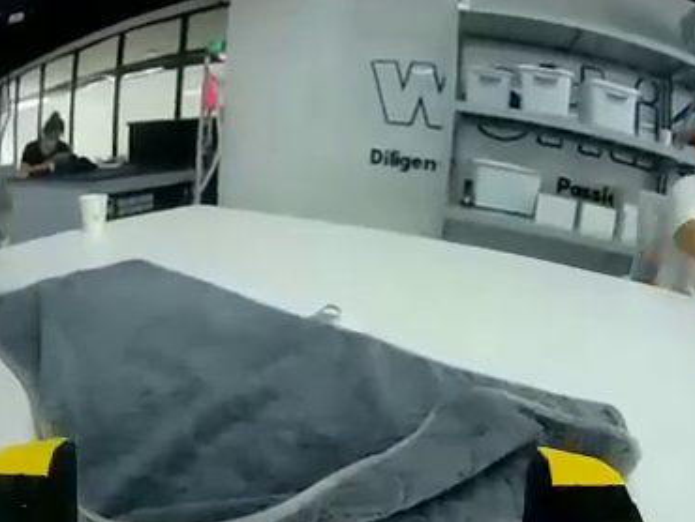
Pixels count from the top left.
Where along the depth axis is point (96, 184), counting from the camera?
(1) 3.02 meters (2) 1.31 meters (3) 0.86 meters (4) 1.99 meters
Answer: 4
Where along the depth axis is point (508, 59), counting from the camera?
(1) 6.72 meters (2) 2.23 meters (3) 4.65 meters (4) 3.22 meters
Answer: 2
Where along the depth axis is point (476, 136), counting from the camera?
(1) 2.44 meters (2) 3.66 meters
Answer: 1
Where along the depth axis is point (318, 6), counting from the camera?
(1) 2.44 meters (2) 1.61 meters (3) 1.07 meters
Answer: 1
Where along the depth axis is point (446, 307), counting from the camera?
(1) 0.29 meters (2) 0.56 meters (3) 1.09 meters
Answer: 2
